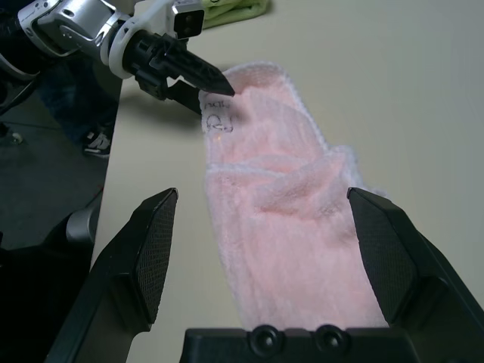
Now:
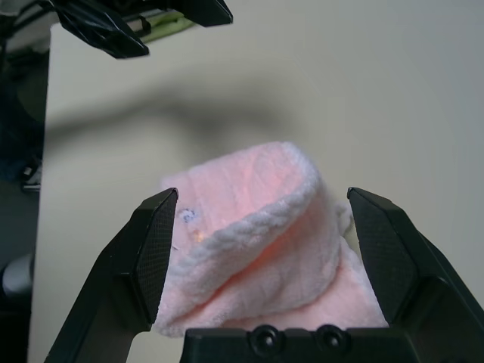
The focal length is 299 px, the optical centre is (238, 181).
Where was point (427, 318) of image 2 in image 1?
on the gripper
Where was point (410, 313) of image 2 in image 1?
on the gripper
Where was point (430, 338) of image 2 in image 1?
on the gripper
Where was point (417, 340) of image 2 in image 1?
on the gripper
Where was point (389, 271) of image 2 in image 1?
on the gripper
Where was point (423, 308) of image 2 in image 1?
on the gripper
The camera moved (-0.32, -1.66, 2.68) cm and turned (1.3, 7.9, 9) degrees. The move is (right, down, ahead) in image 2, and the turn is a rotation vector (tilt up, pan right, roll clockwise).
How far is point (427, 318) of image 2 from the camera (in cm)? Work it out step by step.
Same point in image 1: it moves with the camera, so can't triangulate
Depth by eye ≈ 7.8 cm
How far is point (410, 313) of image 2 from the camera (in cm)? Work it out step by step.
Same point in image 1: it moves with the camera, so can't triangulate
Depth by eye ≈ 8.2 cm
